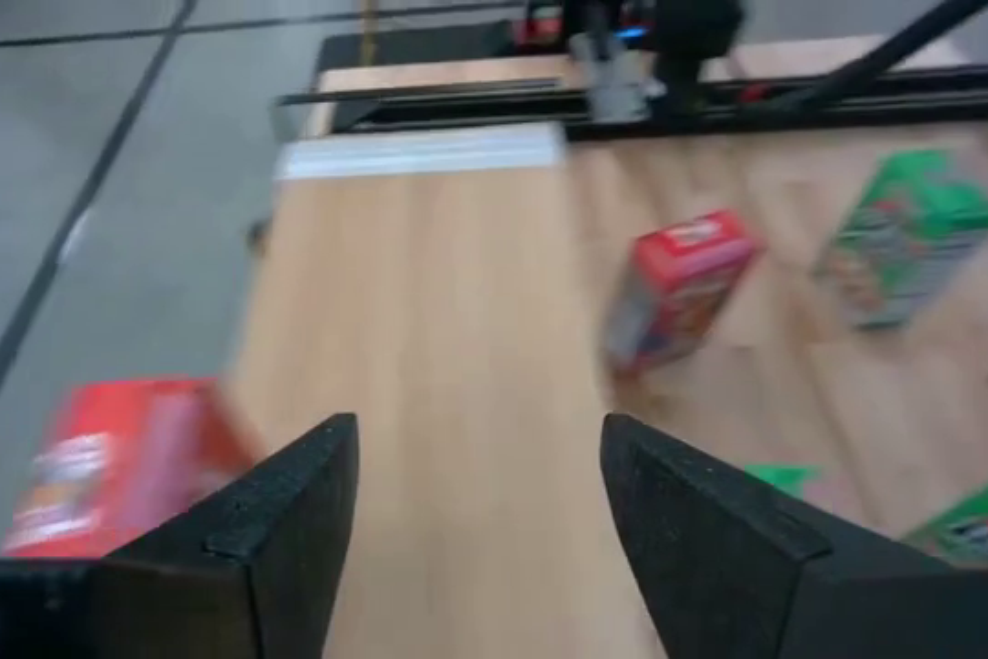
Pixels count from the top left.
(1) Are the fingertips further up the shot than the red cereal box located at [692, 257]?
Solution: No.
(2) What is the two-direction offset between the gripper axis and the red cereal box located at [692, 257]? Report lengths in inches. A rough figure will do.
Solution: The gripper should go 6in to the right and 1in down.
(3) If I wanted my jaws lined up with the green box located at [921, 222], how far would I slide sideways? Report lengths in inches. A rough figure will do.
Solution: Should be 13in to the right.
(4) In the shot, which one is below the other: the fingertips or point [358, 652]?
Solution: Point [358, 652] appears below the fingertips in the shot.
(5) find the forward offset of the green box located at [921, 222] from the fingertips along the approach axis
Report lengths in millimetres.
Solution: Roughly 307mm ahead of the tips.
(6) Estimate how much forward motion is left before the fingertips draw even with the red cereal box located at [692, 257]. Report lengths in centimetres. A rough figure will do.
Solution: 27cm along the approach axis.
